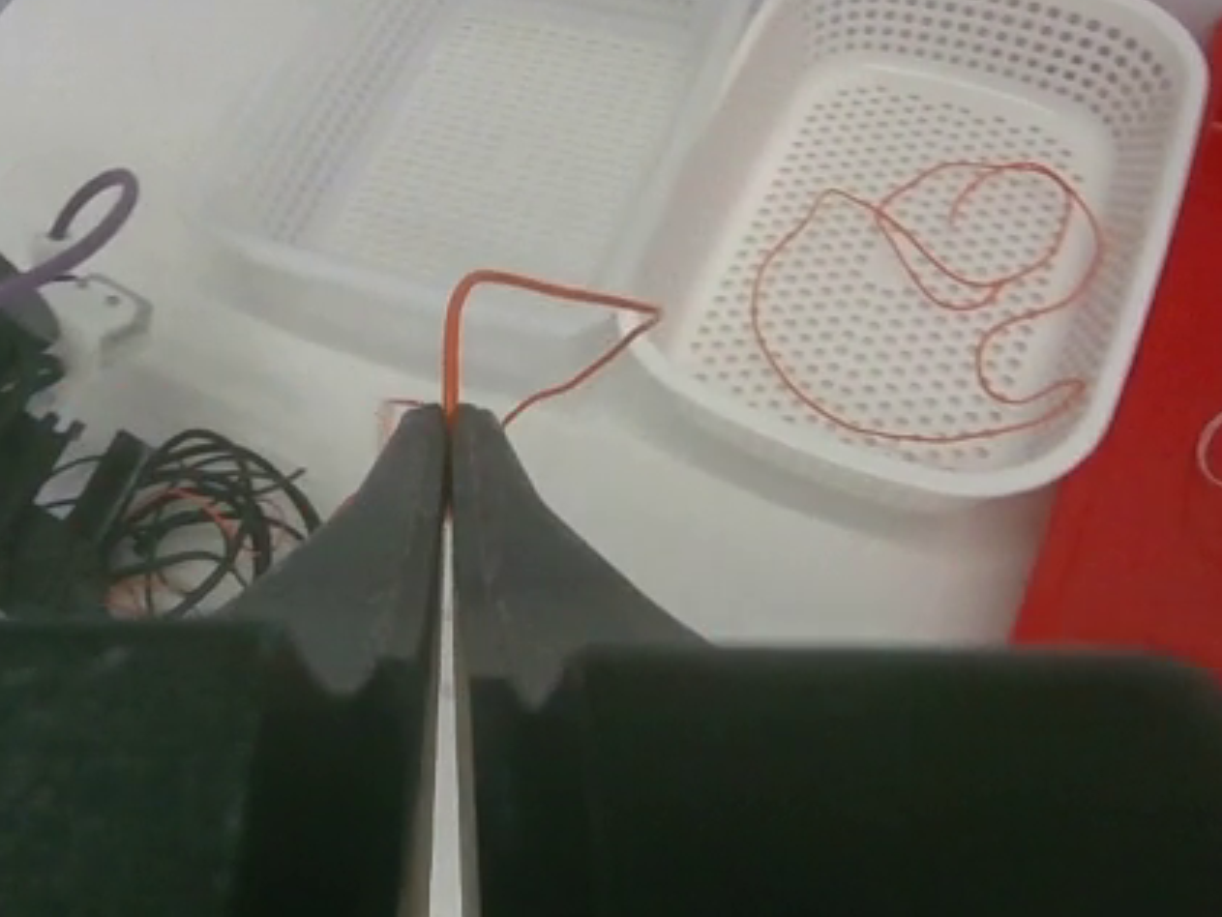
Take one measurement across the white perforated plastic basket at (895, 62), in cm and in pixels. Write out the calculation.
Real size ≈ 23.8 cm
Edges: (698, 145), (1150, 295)
Size in the image = √((1150 − 698)² + (295 − 145)²) = 476 px
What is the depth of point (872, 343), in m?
0.639
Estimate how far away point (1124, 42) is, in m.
0.655
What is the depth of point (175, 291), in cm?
74.3
